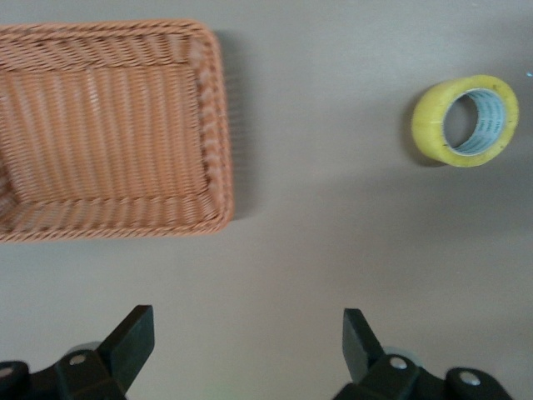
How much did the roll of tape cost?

I can't tell from the photo.

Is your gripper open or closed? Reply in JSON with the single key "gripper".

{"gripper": "open"}

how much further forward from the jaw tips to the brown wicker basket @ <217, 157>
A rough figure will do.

The approach depth from the fingertips to the brown wicker basket @ <217, 157> is about 9 in.

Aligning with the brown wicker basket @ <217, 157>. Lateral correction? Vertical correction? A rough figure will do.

The sideways and vertical offset from the gripper's axis to the brown wicker basket @ <217, 157> is 2 in to the left and 4 in up.

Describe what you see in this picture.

An empty brown woven basket and a roll of yellow tape sit on a plain grey surface, with two black gripper fingers at the bottom of the view.

